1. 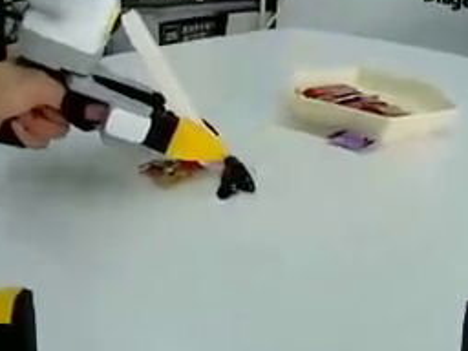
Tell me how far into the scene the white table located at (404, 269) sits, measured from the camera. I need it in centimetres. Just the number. 21.2
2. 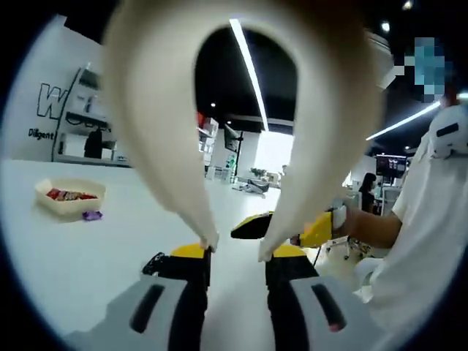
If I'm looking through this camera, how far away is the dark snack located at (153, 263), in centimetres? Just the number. 13.6
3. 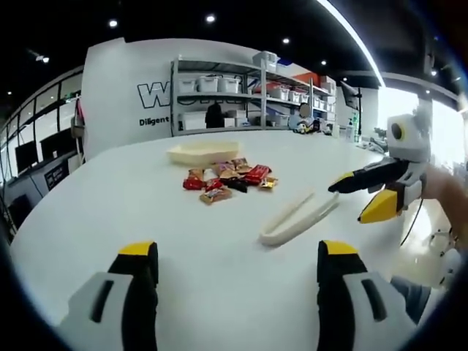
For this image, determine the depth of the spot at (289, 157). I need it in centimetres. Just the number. 45.8
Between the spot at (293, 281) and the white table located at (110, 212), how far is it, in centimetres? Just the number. 25.0
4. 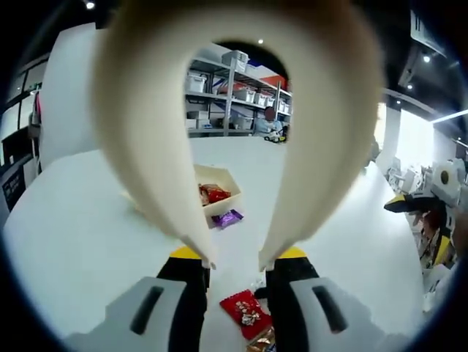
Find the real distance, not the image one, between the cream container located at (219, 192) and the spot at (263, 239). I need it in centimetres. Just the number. 10.0
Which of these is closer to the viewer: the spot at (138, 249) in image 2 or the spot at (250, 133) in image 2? spot at (138, 249) in image 2
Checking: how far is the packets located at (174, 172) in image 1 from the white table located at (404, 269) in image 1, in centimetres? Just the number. 19.1
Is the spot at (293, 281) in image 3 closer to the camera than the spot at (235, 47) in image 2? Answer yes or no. yes
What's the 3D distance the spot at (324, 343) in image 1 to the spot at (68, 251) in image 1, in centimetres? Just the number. 15.8
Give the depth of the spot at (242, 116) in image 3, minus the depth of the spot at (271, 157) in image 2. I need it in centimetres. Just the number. -221.8
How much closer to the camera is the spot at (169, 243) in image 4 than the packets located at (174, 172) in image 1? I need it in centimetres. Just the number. 14.6
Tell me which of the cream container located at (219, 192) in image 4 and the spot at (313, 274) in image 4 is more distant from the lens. cream container located at (219, 192) in image 4
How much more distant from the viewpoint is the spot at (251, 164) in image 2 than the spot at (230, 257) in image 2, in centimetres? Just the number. 495.0
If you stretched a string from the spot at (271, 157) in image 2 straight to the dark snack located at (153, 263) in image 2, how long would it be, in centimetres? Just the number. 495.1
